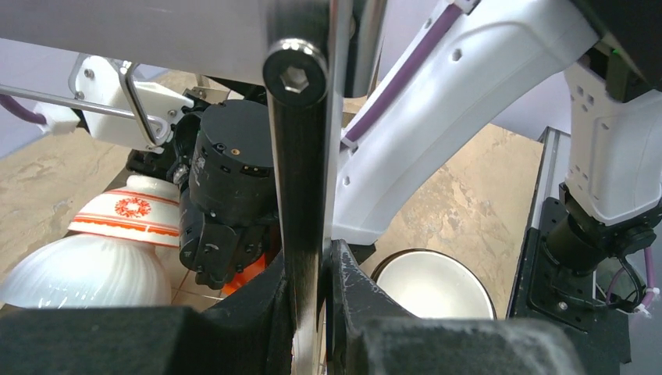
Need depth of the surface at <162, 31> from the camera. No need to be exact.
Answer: I'd estimate 0.06m.
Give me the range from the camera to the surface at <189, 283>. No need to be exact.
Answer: Depth: 0.38m.
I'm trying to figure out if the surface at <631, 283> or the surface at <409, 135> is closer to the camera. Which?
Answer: The surface at <409, 135> is closer.
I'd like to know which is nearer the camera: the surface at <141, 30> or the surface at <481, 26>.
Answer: The nearer one is the surface at <141, 30>.
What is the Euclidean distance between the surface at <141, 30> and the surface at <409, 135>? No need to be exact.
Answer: About 0.15m, straight-line.
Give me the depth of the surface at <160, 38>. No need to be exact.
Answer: Approximately 0.06m.
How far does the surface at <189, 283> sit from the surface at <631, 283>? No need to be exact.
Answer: Around 0.56m.
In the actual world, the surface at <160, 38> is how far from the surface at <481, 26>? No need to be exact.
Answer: It comes to 0.15m.
